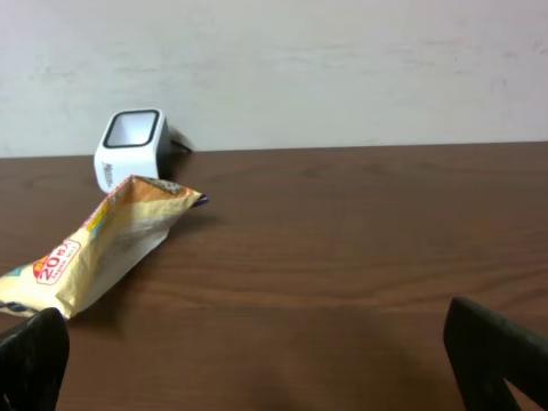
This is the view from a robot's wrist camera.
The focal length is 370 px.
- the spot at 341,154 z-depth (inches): 23.0
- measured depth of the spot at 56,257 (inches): 11.3
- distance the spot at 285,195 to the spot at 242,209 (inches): 2.5
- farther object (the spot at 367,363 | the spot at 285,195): spot at 285,195
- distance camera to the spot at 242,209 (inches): 18.1
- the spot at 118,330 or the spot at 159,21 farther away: spot at 159,21
